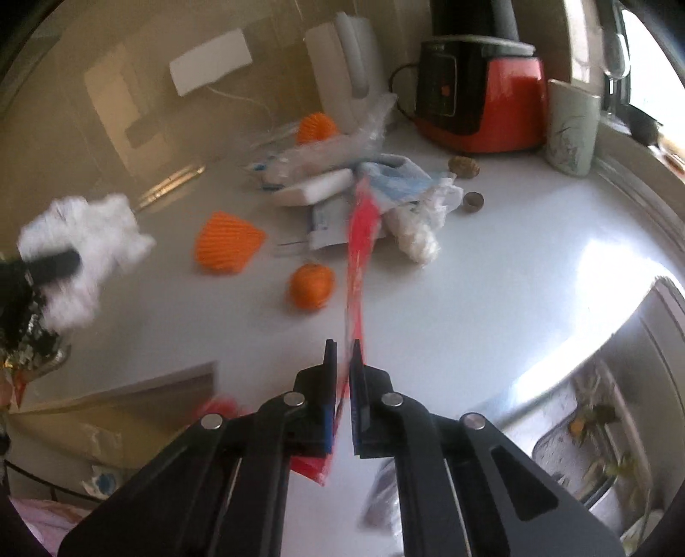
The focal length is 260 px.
counter visible	yes
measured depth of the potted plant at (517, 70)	no potted plant in this image
